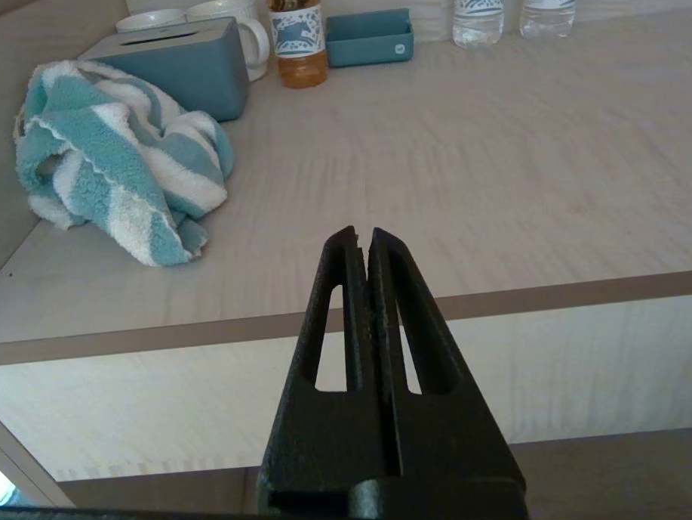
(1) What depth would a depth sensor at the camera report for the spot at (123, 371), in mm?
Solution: 303 millimeters
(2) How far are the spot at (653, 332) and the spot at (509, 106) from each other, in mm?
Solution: 273 millimeters
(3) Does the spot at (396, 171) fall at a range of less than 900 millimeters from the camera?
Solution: yes
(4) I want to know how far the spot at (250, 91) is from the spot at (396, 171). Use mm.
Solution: 292 millimeters
